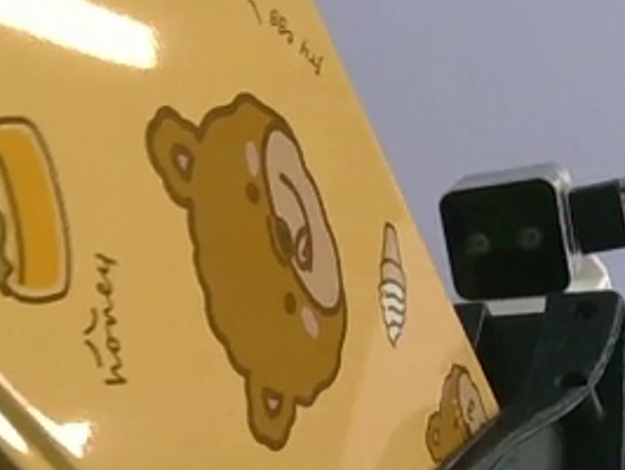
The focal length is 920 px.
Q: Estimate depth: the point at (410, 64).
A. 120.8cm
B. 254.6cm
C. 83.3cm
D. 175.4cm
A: C
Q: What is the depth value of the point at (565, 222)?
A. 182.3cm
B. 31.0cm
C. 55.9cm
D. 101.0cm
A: B
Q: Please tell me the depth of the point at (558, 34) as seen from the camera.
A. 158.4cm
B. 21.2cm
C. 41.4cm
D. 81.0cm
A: D
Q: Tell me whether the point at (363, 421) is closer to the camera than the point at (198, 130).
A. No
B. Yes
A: A
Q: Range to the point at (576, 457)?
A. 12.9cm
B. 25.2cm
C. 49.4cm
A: B
